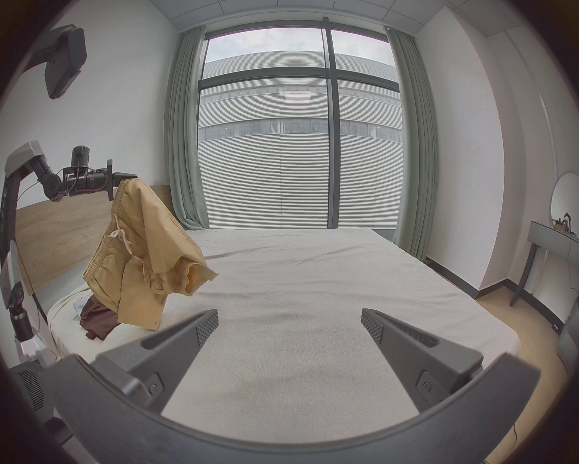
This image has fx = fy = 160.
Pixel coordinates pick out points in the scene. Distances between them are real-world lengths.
**Question:** what is distance between the spot at (404, 309) and the spot at (229, 206)
A rough figure will do.
**Answer:** Just about 1.6 meters.

**Question:** Compared with the spot at (225, 156), is the spot at (372, 356) closer to the camera?
**Answer:** yes

**Question:** please estimate depth for the spot at (421, 230)
A rough figure will do.
**Answer:** Depth: 1.4 meters.

**Question:** Depth to the spot at (317, 138), please. A rough figure will do.
**Answer:** I'd say 1.4 meters.

**Question:** Depth to the spot at (404, 309), please. A rough figure will do.
**Answer:** Around 0.4 meters.

**Question:** The spot at (229, 206) nearer to the lens than the spot at (252, 364)?
**Answer:** no

